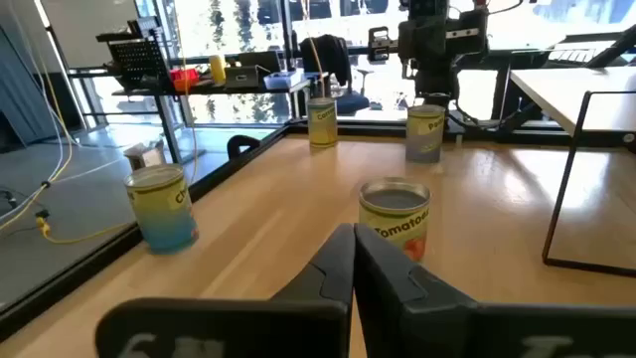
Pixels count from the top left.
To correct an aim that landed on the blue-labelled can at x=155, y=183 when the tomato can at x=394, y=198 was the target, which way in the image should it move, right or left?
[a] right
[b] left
[a] right
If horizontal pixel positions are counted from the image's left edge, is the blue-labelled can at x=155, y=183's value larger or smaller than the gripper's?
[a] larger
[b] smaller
[b] smaller
